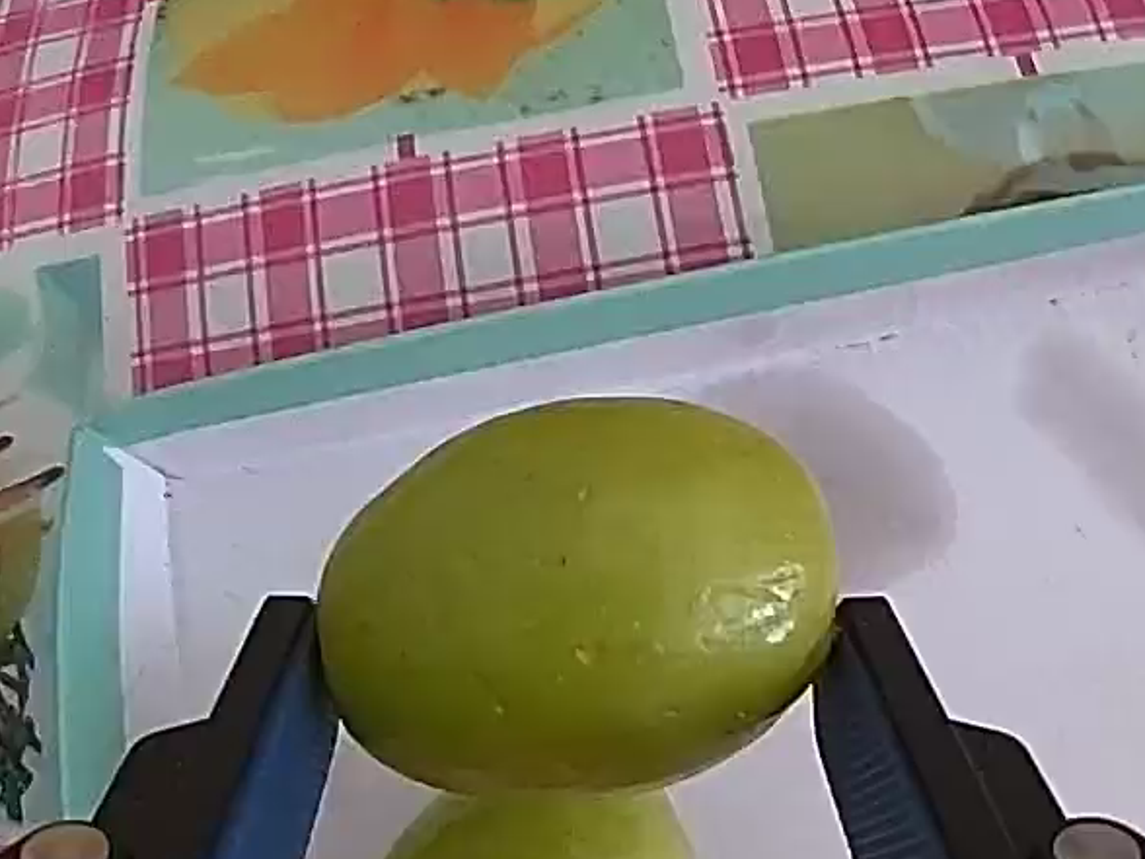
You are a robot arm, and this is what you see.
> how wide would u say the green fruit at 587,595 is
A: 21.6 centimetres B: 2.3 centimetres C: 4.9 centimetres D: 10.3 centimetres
C
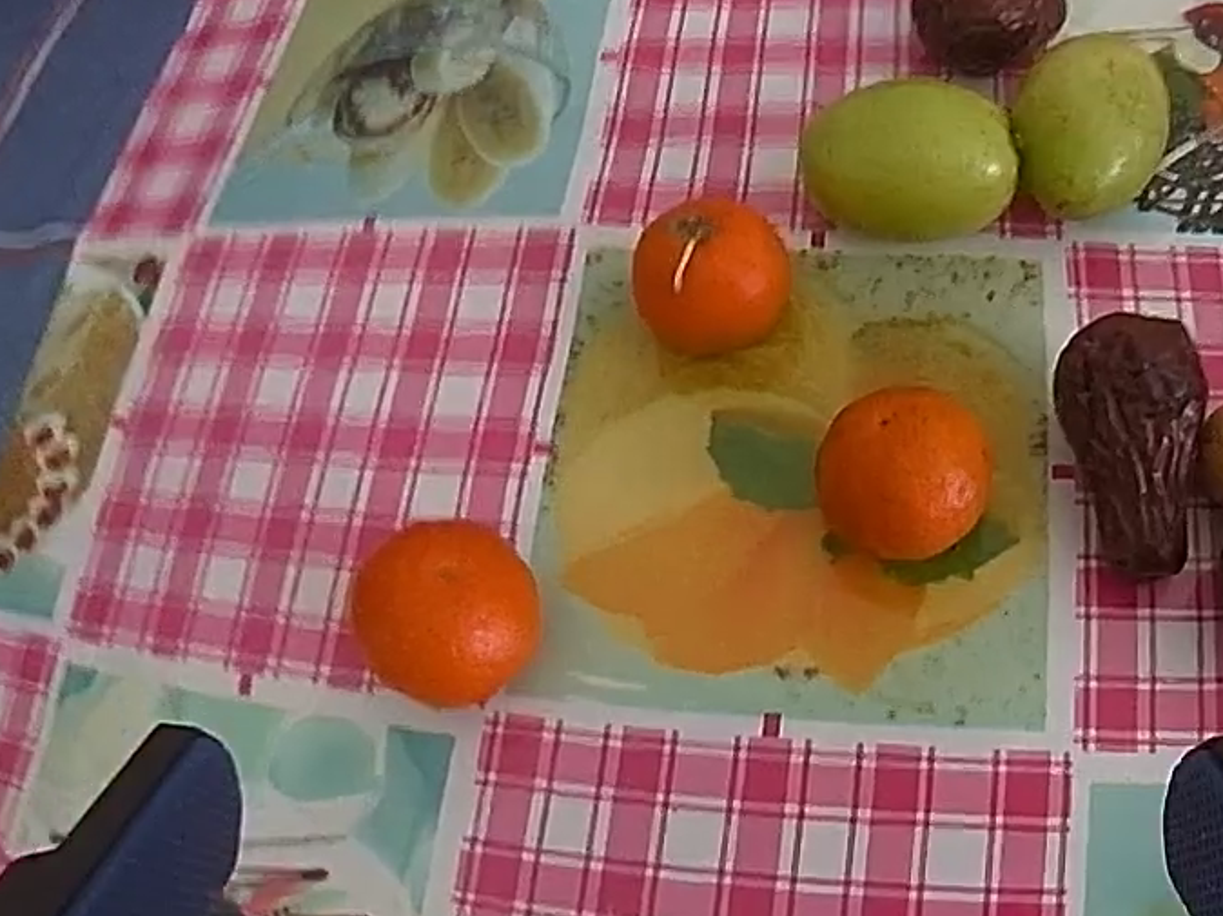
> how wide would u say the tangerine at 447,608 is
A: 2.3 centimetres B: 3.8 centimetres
B
